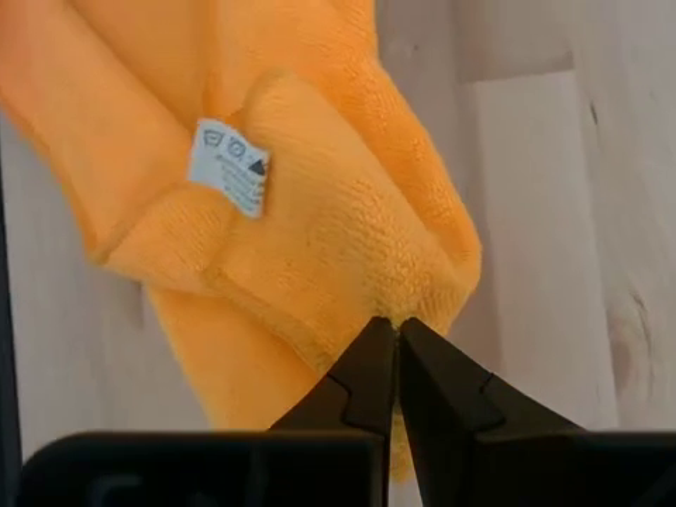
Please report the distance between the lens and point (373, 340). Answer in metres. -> 0.090 m.
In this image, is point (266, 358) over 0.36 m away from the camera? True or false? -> False.
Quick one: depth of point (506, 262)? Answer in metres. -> 0.179 m.
